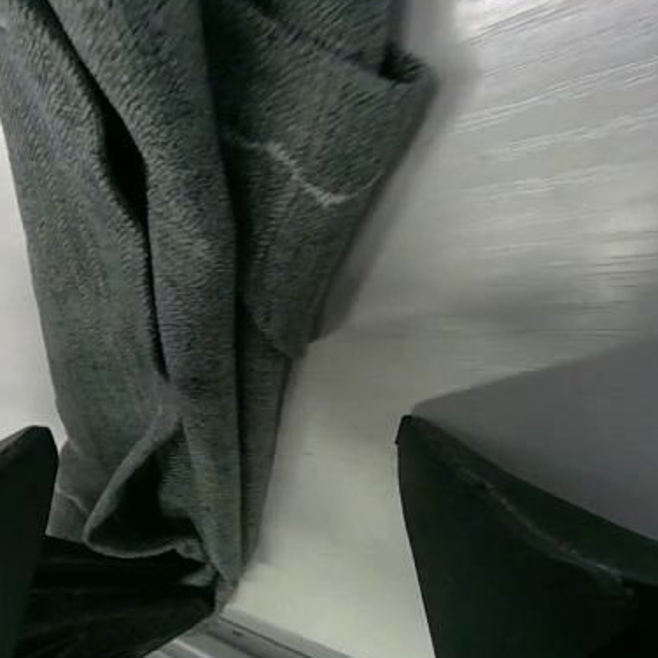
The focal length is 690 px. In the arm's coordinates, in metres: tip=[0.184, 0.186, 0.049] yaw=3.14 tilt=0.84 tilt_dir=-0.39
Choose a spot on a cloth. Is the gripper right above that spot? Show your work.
Cloth: at (209, 98)
Going straight down, the gripper lands at: (288, 397)
Offset right in the picture ~ -0.004 m
Offset up in the picture ~ 0.069 m
Picture right, in the arm's axes = (cos(yaw), sin(yaw)) = (cos(3.14), sin(3.14)) = (-1.000, 0.002)
Picture up, in the arm's axes = (-sin(yaw), cos(yaw)) = (-0.002, -1.000)
Move = offset right * picture right + offset up * picture up = -0.004 * (-1.000, 0.002) + 0.069 * (-0.002, -1.000) = (0.004, -0.069) m
New position = tip + move = (0.184, 0.186) + (0.004, -0.069) = (0.188, 0.117) m
Distance to move = sqrt(0.004**2 + (-0.069)**2) = 0.069 m
Lined up (within 0.02 m)? 0.069 >= 0.02, so no
